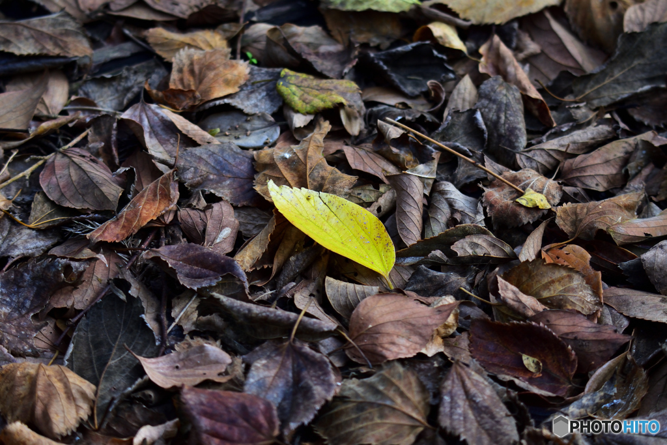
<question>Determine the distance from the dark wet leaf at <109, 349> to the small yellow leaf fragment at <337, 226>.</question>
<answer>4.9 in</answer>
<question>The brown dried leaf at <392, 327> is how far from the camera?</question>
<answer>9.8 in</answer>
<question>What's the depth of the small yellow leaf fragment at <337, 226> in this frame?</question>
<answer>10.8 in</answer>
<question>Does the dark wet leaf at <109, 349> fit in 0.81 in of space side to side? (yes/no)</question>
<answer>No</answer>
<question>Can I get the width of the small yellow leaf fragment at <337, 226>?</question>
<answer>1.1 in</answer>
